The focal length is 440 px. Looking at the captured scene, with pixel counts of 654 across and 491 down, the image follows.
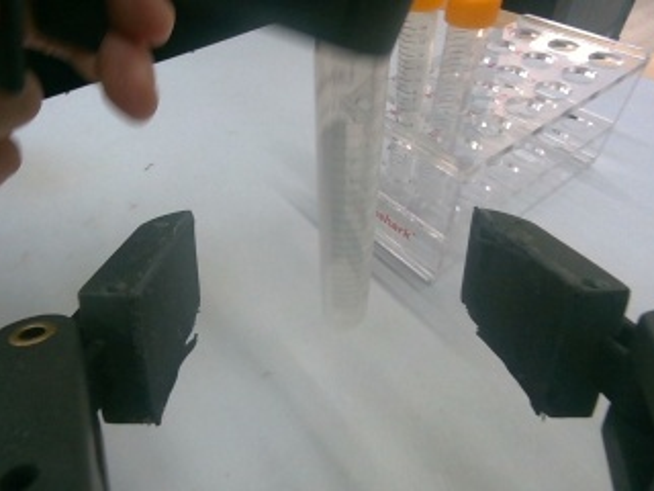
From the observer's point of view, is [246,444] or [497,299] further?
[246,444]

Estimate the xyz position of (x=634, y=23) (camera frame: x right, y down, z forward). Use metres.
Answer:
(1.449, -1.049, 2.183)

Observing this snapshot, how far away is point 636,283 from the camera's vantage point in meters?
0.231

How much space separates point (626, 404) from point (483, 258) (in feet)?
0.122

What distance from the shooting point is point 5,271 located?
238 mm

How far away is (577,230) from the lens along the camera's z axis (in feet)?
0.840

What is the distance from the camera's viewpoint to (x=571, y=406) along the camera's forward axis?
8.1 cm

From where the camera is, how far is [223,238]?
0.834 ft

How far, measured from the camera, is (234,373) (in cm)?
19.7

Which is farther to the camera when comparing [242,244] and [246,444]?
[242,244]

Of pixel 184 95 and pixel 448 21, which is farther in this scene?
pixel 184 95

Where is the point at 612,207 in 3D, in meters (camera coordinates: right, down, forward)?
(0.166, -0.022, 0.269)

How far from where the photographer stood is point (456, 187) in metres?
0.187

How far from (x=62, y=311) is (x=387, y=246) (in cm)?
17.5

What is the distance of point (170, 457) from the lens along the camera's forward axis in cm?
17.2

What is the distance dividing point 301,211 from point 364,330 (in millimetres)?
90

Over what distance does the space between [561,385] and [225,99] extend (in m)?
0.341
